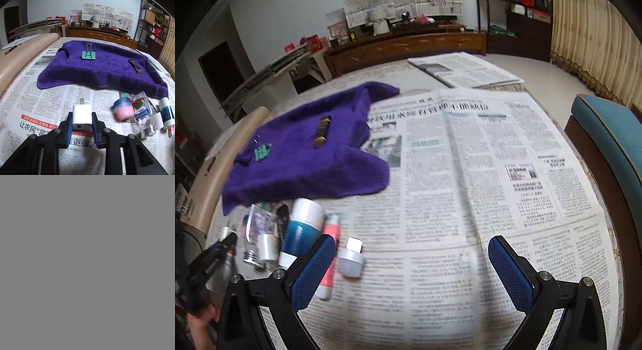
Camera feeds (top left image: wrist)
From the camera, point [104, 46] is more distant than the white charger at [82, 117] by 20.5 centimeters.
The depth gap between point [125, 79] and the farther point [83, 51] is 8.4 centimeters.
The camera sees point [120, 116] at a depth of 12.3 centimeters.
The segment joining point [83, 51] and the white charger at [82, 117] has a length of 20.7 centimeters.
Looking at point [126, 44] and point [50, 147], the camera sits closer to point [50, 147].
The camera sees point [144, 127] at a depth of 9.9 centimeters.
